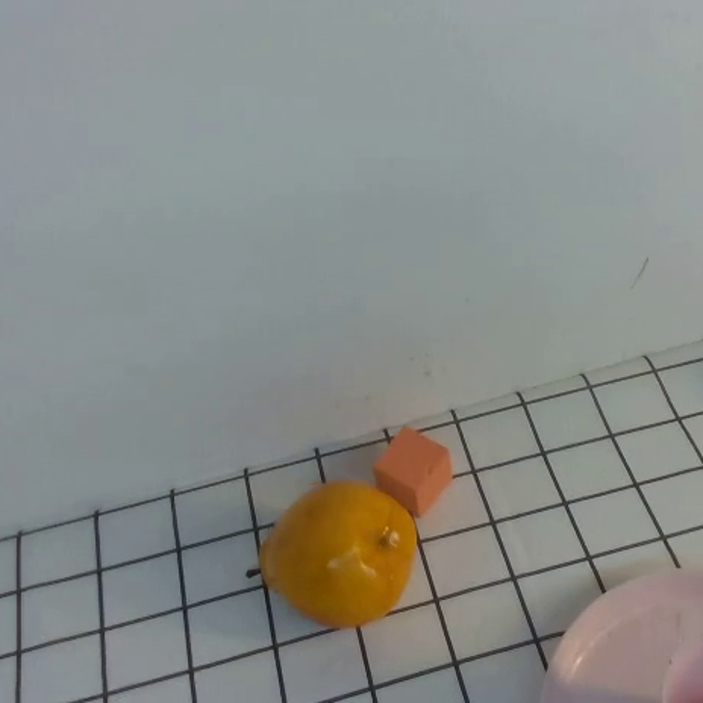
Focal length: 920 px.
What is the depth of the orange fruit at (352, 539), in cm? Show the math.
Physical span ~ 7.9 cm
Opposite edges: (302, 613), (383, 494)
Apparent span = sqrt((383 - 302)**2 + (613 - 494)**2) = 144 px
Depth = focal length * physical span / apparent span = 920 * 7.9 / 144 = 50.5 cm
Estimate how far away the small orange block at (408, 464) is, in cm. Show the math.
Physical span ~ 4.5 cm
Opposite edges: (386, 448), (442, 490)
Apparent span = sqrt((442 - 386)**2 + (490 - 448)**2) = 70 px
Depth = focal length * physical span / apparent span = 920 * 4.5 / 70 = 59.1 cm
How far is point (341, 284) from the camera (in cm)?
50.3
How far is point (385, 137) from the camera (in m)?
0.443
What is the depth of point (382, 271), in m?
0.506
